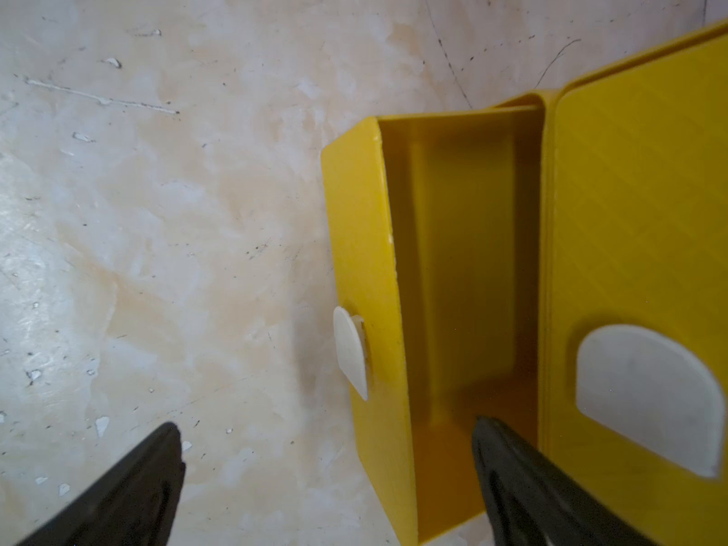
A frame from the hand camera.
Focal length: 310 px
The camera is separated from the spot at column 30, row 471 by 139 mm.
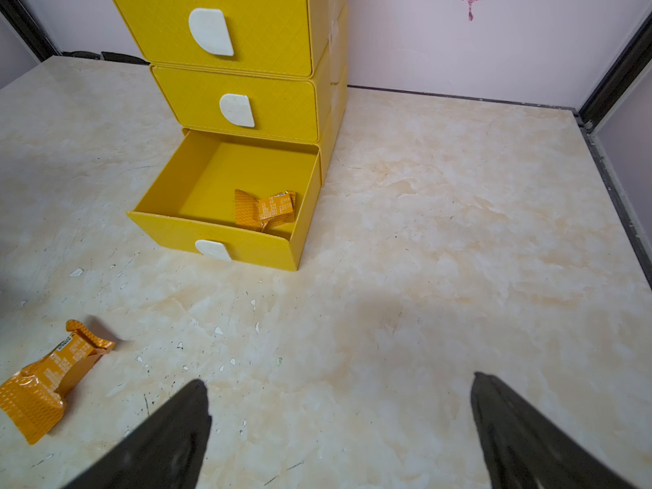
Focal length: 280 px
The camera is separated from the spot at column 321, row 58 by 284 mm.
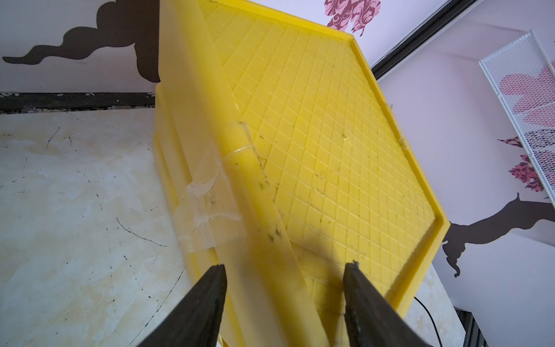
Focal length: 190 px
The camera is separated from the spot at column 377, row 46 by 550 mm.
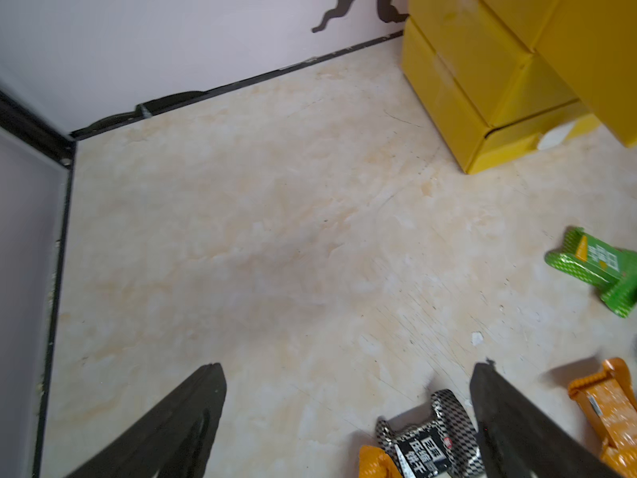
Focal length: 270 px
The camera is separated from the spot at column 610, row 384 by 211 mm.
